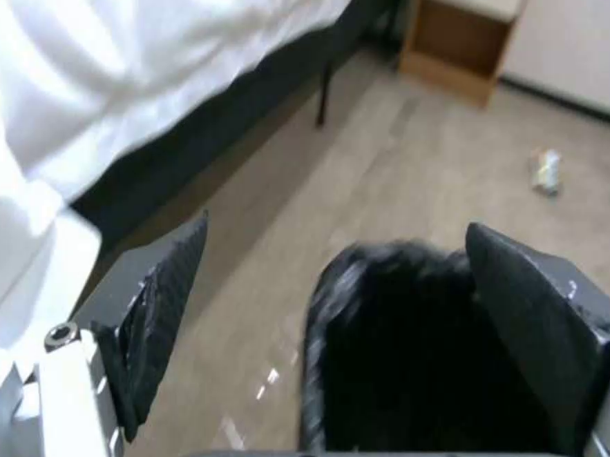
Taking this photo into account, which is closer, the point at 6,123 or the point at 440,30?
the point at 6,123

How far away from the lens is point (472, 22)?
1.530m

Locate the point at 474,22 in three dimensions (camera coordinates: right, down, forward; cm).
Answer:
(77.2, -70.3, 152.7)

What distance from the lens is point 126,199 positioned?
0.371 metres

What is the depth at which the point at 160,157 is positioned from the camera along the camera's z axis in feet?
1.319

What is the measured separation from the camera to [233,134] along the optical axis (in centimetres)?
55.0

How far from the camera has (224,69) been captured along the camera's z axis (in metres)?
0.403

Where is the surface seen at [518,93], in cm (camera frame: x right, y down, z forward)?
(105.4, -50.0, 165.4)

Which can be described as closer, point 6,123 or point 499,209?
point 6,123

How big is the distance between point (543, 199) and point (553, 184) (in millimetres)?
68

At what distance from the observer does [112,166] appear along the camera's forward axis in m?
0.336

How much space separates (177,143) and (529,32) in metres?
1.780

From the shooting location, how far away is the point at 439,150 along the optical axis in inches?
44.13

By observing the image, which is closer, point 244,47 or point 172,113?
point 172,113

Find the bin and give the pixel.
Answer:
[407, 358]

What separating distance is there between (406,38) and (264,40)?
46.77 inches

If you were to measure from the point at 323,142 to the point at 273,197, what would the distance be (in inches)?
10.94

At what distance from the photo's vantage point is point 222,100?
1.591ft
